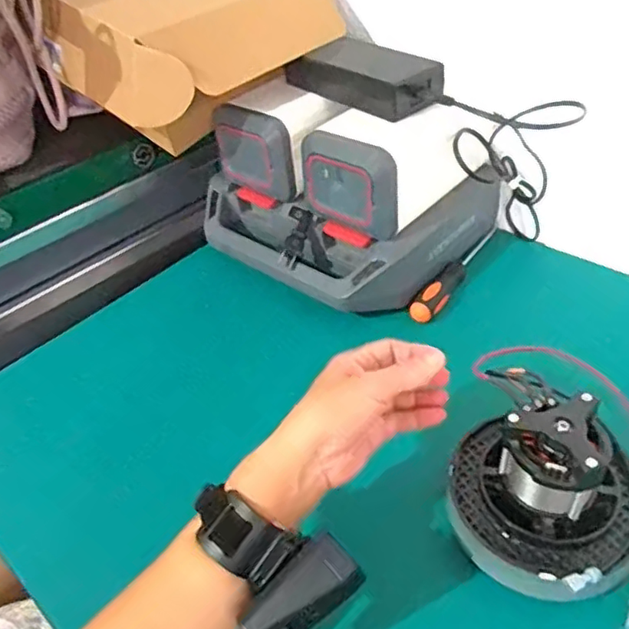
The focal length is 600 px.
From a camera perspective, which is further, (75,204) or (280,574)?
(75,204)

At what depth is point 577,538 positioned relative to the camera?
37.7 cm

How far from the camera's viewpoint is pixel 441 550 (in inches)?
16.82

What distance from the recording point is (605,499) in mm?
392

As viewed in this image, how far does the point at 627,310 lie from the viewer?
613 mm

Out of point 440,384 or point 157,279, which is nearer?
point 440,384

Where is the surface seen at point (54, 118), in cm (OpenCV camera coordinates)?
(-28.9, -21.7, 66.2)

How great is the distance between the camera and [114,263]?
0.764 metres

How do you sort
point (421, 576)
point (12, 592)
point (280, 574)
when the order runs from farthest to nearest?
1. point (12, 592)
2. point (421, 576)
3. point (280, 574)

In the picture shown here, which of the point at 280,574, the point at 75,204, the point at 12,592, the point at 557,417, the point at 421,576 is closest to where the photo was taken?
the point at 280,574

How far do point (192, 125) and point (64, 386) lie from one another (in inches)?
12.47

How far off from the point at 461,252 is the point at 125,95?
1.271 ft

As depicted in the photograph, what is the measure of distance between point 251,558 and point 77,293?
0.507 metres

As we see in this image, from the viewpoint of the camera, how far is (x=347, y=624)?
39.1cm

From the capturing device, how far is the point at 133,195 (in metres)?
0.734

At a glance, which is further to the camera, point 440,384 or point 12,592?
point 12,592

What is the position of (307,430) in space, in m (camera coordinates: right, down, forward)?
(-0.004, 0.072, 0.366)

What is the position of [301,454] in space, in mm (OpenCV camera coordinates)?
(-8, 85, 362)

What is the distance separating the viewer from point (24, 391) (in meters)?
0.628

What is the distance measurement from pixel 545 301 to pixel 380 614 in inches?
14.57

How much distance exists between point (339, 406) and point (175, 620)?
0.501ft

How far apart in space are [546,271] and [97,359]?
50.2 cm

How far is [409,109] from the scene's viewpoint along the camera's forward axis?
56.4cm
